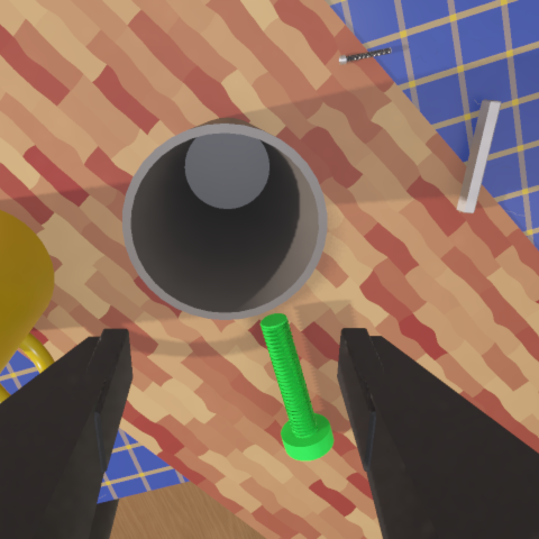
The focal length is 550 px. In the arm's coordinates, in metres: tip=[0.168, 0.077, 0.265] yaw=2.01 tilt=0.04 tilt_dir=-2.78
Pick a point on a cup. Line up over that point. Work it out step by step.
Cup: pixel (225, 220)
Where the gripper would land: (233, 162)
Gap right in the image ≈ -0.004 m
Gap up in the image ≈ -0.027 m
Image right, in the arm's axes = (cos(yaw), sin(yaw)) = (cos(2.01), sin(2.01)) = (-0.425, 0.905)
Image up, in the arm's axes = (-sin(yaw), cos(yaw)) = (-0.905, -0.425)
Move = gap right × image right + gap up × image up = -0.004 × (-0.425, 0.905) + (-0.027) × (-0.905, -0.425) = (0.026, 0.008) m
Goal = tip + move = (0.168, 0.077) + (0.026, 0.008) = (0.194, 0.085) m
Length of the move = √(0.026² + 0.008²) = 0.027 m
Lined up already (within 0.02 m)? 0.027 ≥ 0.02, so no
